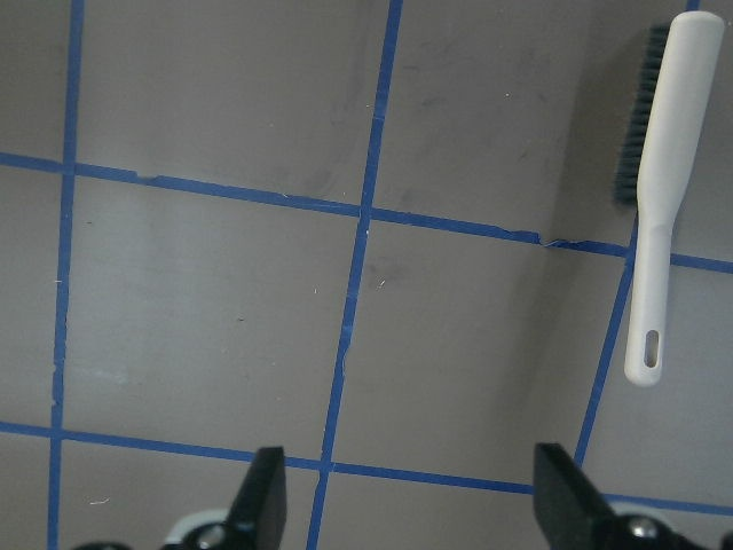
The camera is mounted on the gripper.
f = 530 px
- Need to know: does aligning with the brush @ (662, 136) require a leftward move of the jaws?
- no
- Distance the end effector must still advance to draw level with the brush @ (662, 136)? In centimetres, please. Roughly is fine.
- 25 centimetres
